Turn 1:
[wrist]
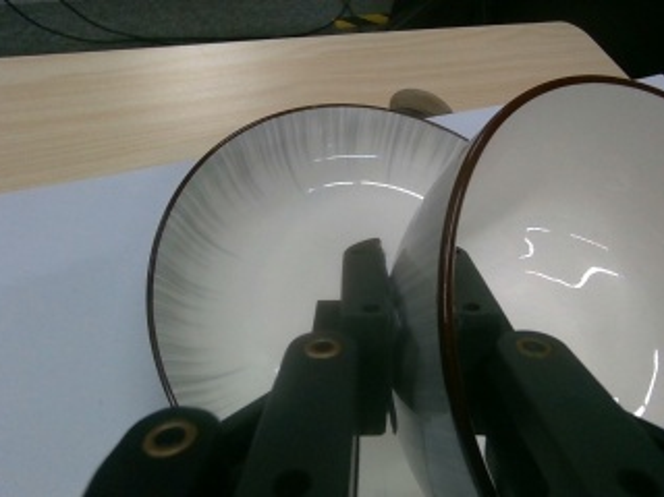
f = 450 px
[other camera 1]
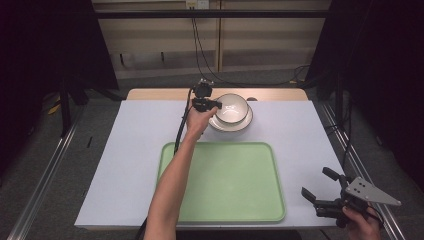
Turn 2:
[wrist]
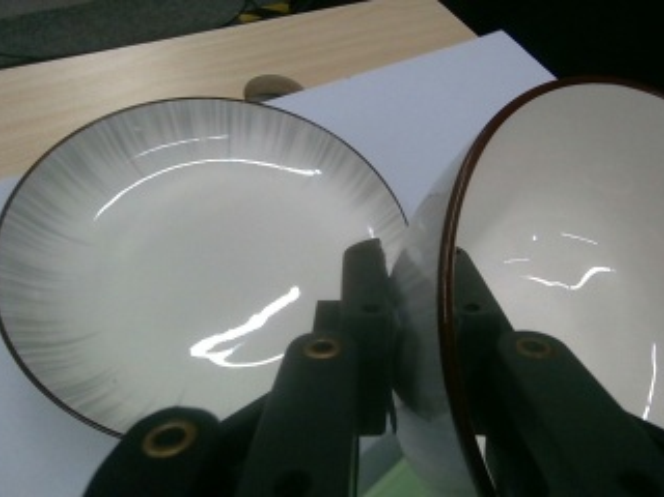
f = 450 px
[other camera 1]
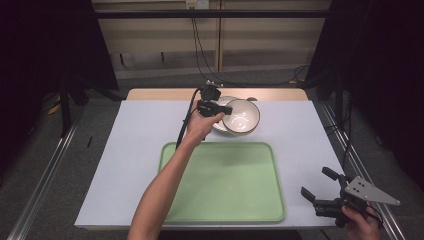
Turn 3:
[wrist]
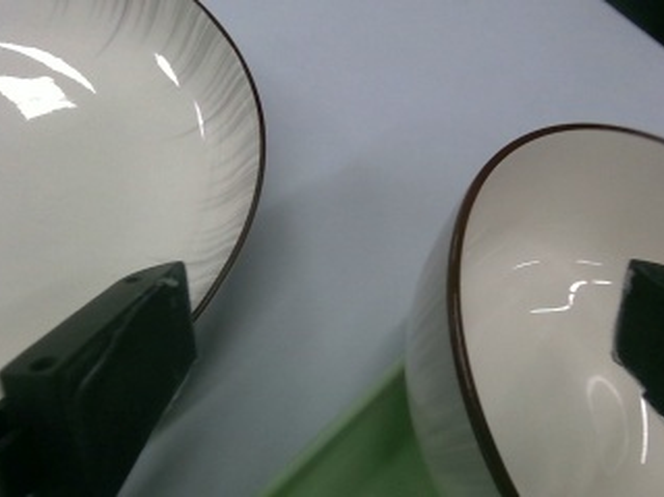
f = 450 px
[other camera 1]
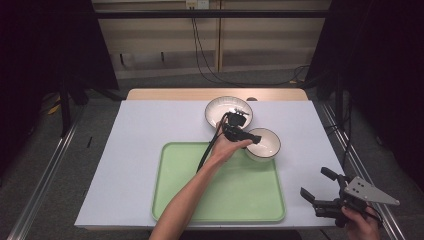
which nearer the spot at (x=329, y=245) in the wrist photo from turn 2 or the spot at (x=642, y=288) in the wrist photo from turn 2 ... spot at (x=642, y=288) in the wrist photo from turn 2
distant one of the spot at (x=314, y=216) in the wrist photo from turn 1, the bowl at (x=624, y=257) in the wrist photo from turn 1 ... spot at (x=314, y=216) in the wrist photo from turn 1
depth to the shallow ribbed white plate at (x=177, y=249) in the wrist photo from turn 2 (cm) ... 22.6
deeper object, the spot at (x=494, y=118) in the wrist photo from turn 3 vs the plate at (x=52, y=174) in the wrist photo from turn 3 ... spot at (x=494, y=118) in the wrist photo from turn 3
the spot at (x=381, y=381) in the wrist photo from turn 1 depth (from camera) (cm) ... 7.6
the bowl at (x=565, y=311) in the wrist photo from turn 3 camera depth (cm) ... 14.5
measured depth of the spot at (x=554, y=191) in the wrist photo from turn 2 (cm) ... 10.8
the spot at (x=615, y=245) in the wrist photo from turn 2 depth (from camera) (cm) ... 11.7
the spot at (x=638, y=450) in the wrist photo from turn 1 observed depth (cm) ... 4.7
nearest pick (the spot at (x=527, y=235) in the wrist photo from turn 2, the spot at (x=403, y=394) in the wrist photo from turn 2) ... spot at (x=403, y=394) in the wrist photo from turn 2
